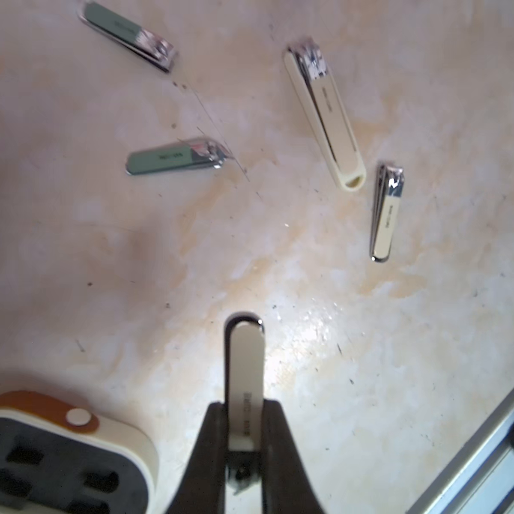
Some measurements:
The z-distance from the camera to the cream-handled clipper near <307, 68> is 171 millimetres.
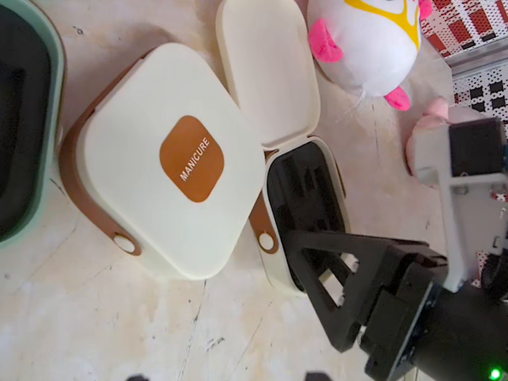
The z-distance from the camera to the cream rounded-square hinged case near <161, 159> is 191 millimetres.
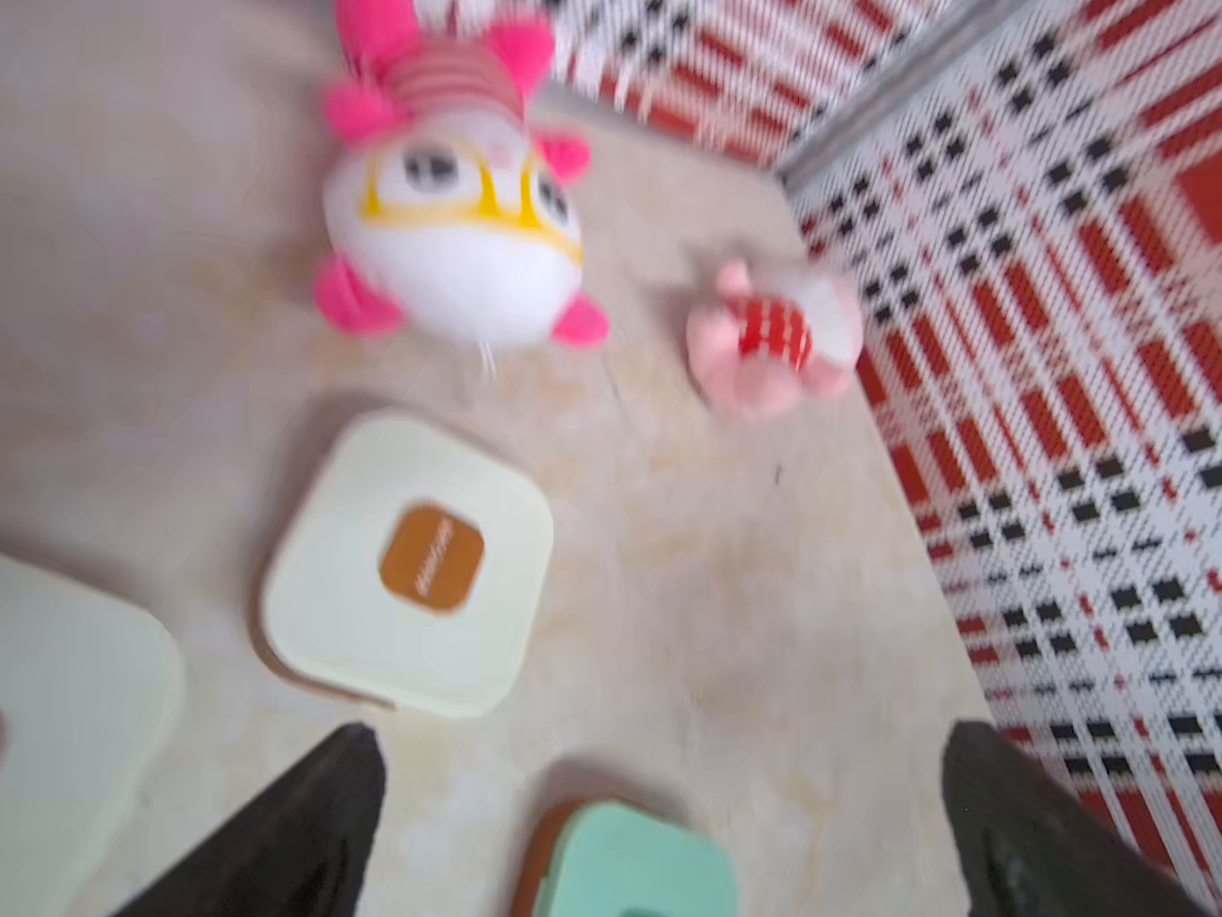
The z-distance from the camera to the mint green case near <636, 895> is 266 millimetres.
